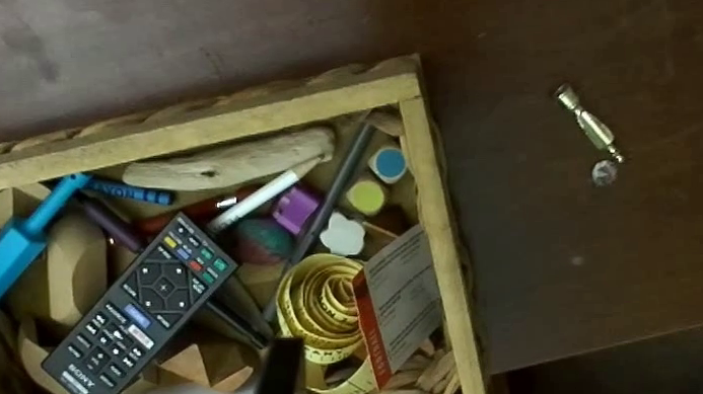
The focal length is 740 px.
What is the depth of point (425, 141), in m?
0.308
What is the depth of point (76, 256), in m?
0.466
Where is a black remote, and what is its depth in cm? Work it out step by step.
Position in the image: (182, 268)
Edge pixels: (109, 288), (166, 340)
Apparent size = √((166 - 109)² + (340 - 288)²) = 77 px
Actual size ≈ 4.7 cm
Depth = focal length · actual size / apparent size = 740 · 4.7 / 77 = 45.2 cm
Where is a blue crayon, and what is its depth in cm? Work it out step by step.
Position in the image: (109, 187)
Edge pixels: (88, 184), (174, 199)
Apparent size = √((174 - 88)² + (199 - 184)²) = 87 px
Actual size ≈ 5.4 cm
Depth = focal length · actual size / apparent size = 740 · 5.4 / 87 = 45.9 cm
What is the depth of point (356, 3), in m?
0.396
